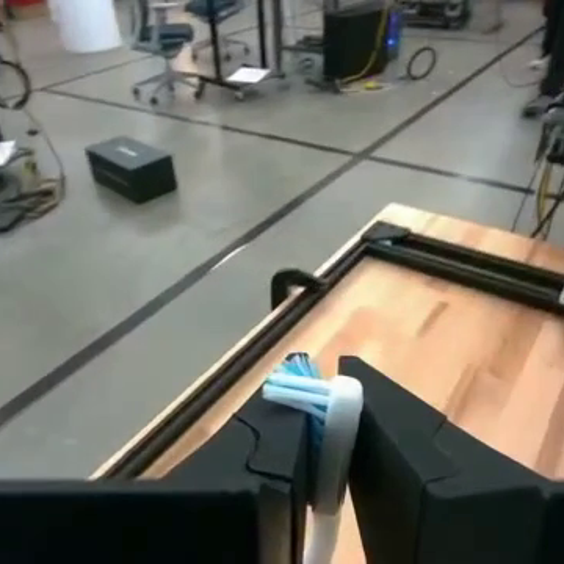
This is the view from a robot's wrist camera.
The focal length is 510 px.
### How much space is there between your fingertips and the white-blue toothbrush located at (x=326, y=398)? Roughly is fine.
3 centimeters.

